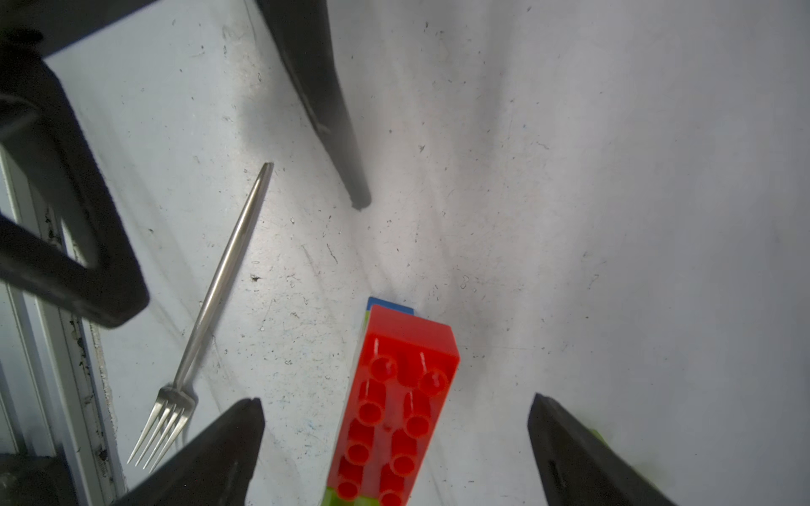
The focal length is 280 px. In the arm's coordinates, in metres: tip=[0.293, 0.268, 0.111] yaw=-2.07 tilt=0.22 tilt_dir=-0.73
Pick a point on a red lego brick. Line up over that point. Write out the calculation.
Red lego brick: at (409, 353)
Where the gripper would land: (395, 404)
Offset right in the picture: about 0.004 m
Offset up in the picture: about 0.017 m
Picture right, in the arm's axes = (cos(yaw), sin(yaw)) = (cos(-2.07), sin(-2.07)) = (-0.479, -0.878)
Picture up, in the arm's axes = (-sin(yaw), cos(yaw)) = (0.878, -0.479)
Move = offset right * picture right + offset up * picture up = 0.004 * (-0.479, -0.878) + 0.017 * (0.878, -0.479) = (0.013, -0.012) m
New position = tip + move = (0.293, 0.268) + (0.013, -0.012) = (0.306, 0.256) m
Length of the move = sqrt(0.013^2 + (-0.012)^2) = 0.018 m
Lined up before moving (within 0.02 m)? 0.018 < 0.02, so yes
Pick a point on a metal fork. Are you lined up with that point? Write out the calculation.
Metal fork: at (175, 405)
Where the gripper would land: (395, 404)
Offset right in the picture: about -0.156 m
Offset up in the picture: about -0.081 m
Picture right, in the arm's axes = (cos(yaw), sin(yaw)) = (cos(-2.07), sin(-2.07)) = (-0.479, -0.878)
Picture up, in the arm's axes = (-sin(yaw), cos(yaw)) = (0.878, -0.479)
Move = offset right * picture right + offset up * picture up = -0.156 * (-0.479, -0.878) + (-0.081) * (0.878, -0.479) = (0.004, 0.176) m
New position = tip + move = (0.293, 0.268) + (0.004, 0.176) = (0.297, 0.444) m
Length of the move = sqrt(0.004^2 + 0.176^2) = 0.176 m
Lined up (within 0.02 m)? 0.176 >= 0.02, so no
